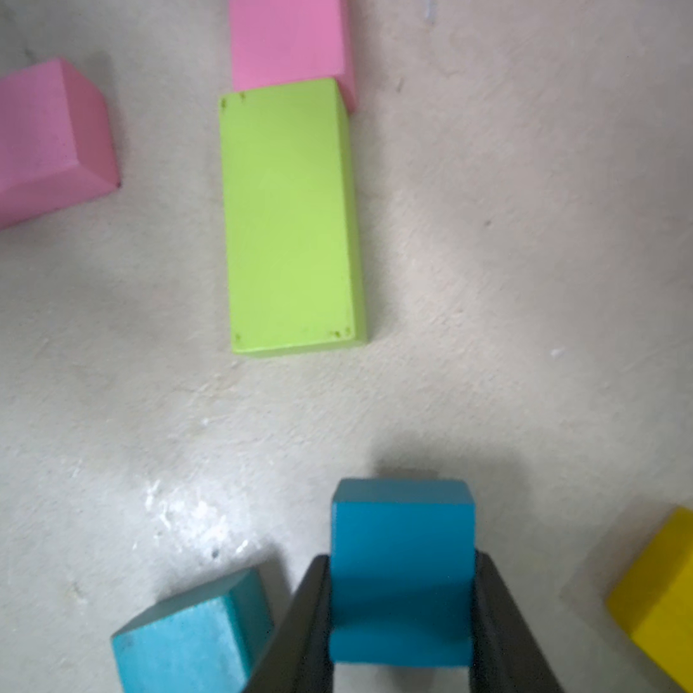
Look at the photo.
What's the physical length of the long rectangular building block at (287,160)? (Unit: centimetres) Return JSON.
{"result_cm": 6.1}
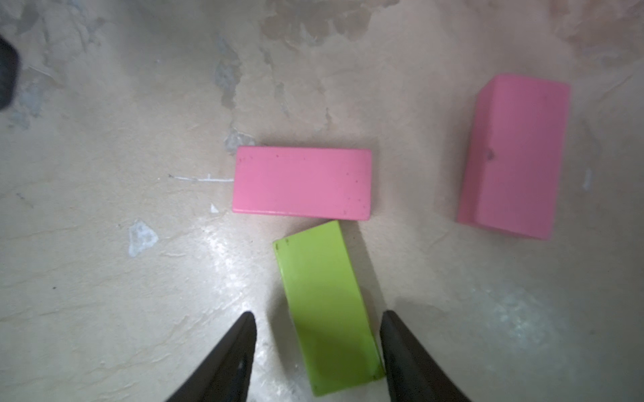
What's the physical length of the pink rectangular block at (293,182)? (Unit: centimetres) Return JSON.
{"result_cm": 6.0}
